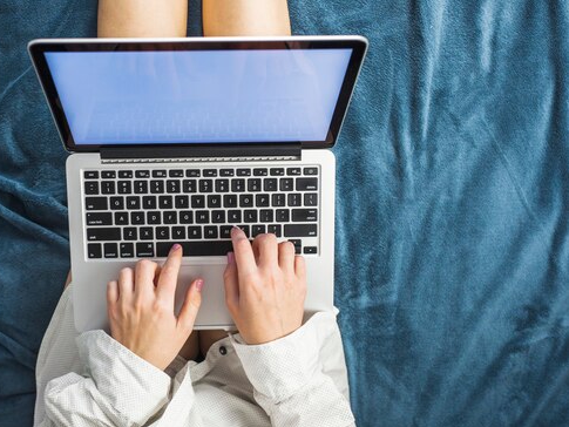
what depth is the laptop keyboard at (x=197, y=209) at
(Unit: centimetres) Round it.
120 centimetres
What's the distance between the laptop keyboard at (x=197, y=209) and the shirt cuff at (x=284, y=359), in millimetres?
198 millimetres
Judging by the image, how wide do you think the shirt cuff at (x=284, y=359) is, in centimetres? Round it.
11 centimetres
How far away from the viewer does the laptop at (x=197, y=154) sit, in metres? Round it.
1.19 metres
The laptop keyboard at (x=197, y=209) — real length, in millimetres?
263 millimetres
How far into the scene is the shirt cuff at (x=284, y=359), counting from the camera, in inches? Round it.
45 inches
